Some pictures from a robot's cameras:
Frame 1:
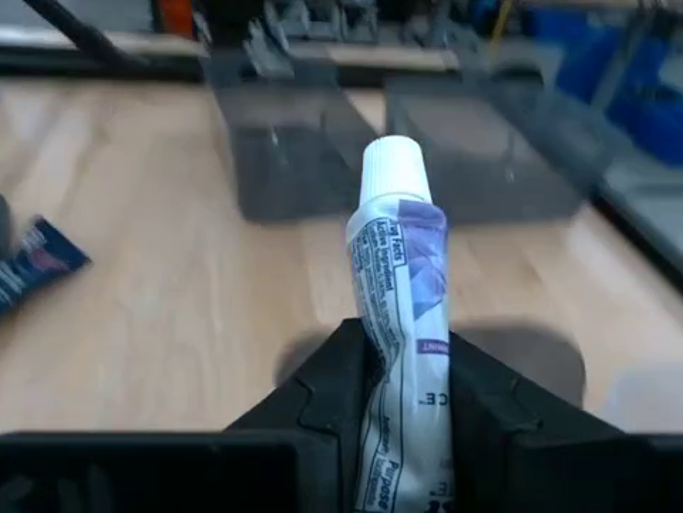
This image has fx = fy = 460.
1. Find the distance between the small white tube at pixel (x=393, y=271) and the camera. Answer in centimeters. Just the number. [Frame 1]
8.8
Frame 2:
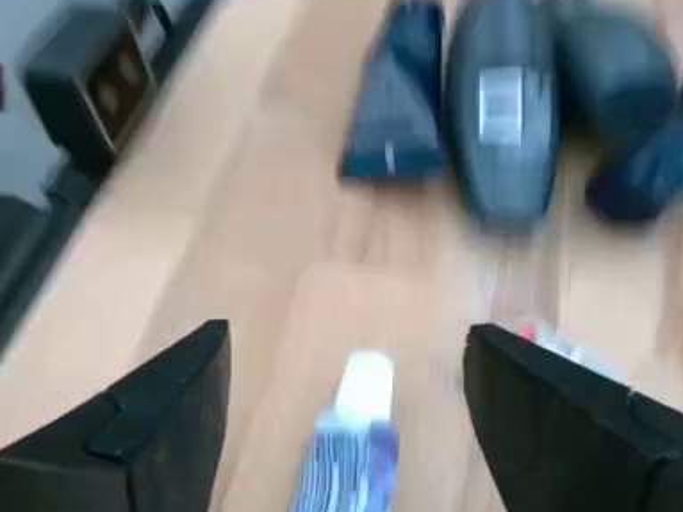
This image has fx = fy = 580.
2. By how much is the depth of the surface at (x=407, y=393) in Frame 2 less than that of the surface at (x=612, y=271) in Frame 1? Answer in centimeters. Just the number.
19.7
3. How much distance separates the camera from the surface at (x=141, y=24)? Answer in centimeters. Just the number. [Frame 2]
25.4
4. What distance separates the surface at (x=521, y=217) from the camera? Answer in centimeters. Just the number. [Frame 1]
42.6
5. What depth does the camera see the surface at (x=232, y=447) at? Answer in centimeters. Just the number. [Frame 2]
18.5
